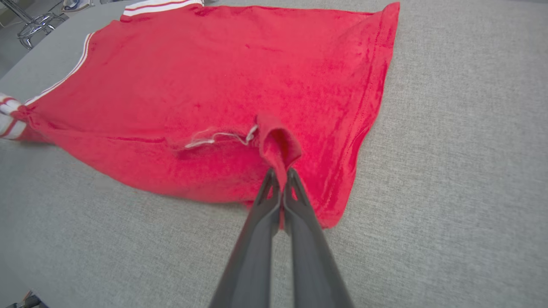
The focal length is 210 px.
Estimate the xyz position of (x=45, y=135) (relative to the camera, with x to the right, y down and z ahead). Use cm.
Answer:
(-28.2, -2.3, 24.9)

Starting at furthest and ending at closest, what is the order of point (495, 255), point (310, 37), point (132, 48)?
point (132, 48)
point (310, 37)
point (495, 255)

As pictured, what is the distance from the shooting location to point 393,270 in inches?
5.30

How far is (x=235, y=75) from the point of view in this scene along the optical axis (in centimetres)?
23.0

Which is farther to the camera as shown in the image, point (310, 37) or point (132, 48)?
point (132, 48)

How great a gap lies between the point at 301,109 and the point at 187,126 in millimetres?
112

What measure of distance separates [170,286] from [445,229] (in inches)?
8.07

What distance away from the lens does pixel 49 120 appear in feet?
0.846

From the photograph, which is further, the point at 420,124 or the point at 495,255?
the point at 420,124

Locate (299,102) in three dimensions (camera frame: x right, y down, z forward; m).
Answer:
(0.026, -0.049, 0.197)

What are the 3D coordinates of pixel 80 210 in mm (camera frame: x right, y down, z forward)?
(-196, 58, 208)

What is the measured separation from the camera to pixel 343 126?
175mm

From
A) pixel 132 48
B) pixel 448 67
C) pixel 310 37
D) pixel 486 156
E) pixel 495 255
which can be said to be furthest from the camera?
pixel 132 48

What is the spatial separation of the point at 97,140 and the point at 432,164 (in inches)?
12.52

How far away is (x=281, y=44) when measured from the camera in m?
0.241

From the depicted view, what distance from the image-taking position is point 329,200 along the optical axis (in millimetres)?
154

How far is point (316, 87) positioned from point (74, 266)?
0.945 ft

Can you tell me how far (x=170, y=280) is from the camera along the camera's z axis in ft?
0.540

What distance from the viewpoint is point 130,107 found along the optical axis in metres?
0.236

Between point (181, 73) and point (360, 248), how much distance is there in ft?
0.841

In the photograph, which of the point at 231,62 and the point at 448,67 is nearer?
the point at 448,67

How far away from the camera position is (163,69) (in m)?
0.259

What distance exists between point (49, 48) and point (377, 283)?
635 millimetres
